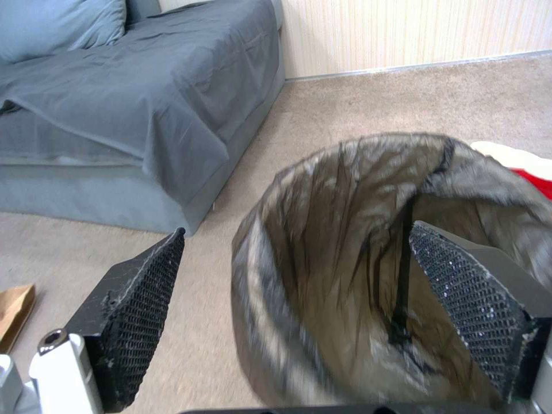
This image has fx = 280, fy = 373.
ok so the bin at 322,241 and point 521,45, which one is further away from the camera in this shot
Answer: point 521,45
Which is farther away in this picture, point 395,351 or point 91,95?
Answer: point 91,95
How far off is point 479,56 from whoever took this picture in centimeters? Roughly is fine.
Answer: 100 centimetres
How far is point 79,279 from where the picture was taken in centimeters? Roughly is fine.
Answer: 75 centimetres
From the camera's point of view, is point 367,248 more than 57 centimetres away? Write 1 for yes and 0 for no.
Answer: 0
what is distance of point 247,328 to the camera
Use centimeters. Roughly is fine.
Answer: 22 centimetres
